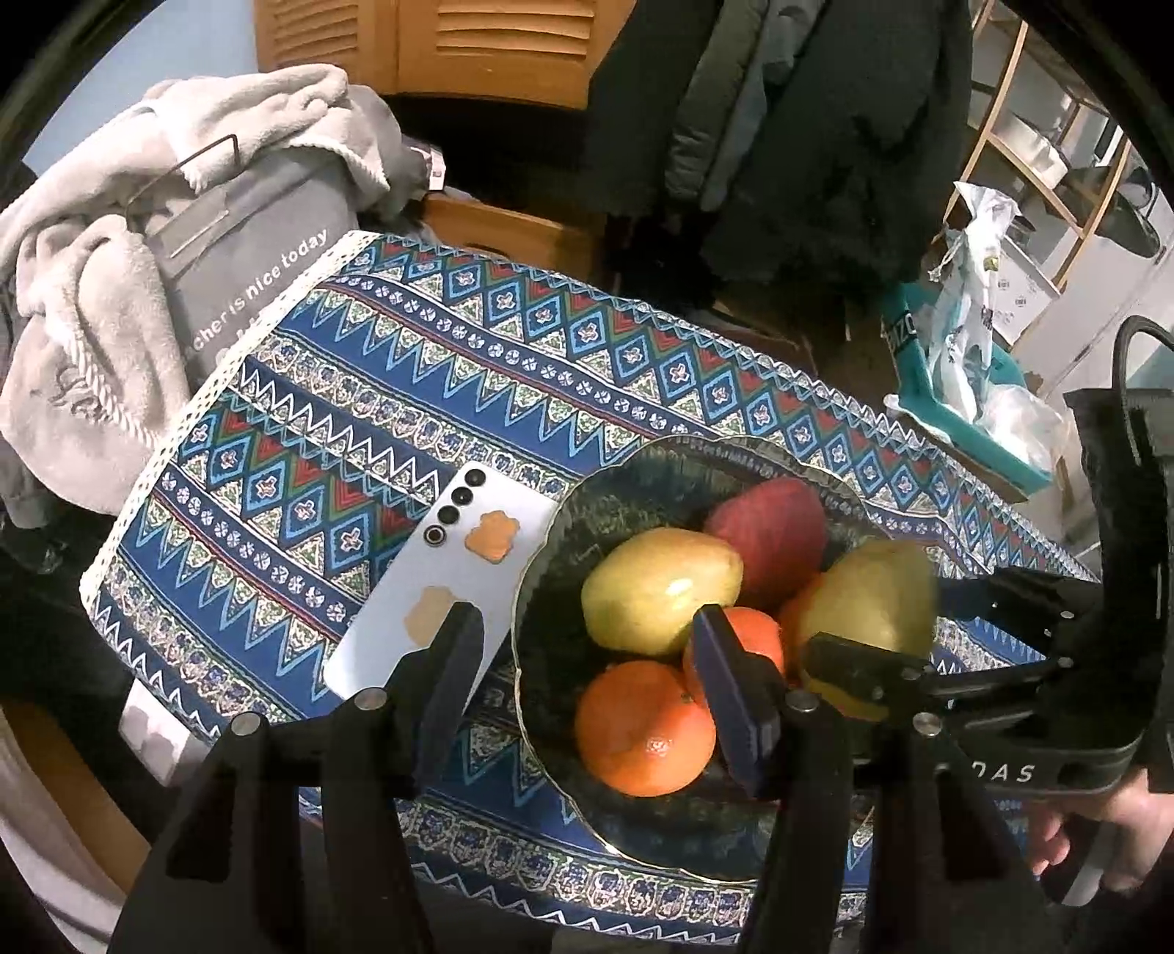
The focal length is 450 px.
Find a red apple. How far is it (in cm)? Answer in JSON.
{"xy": [772, 529], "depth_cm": 21.4}
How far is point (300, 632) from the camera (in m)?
0.205
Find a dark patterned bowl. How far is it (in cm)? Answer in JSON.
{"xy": [637, 470], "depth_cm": 28.7}
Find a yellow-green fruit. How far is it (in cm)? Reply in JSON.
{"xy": [660, 588], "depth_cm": 19.6}
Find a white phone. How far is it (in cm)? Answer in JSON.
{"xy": [441, 588], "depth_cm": 22.7}
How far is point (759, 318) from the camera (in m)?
0.743
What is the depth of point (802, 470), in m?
0.258
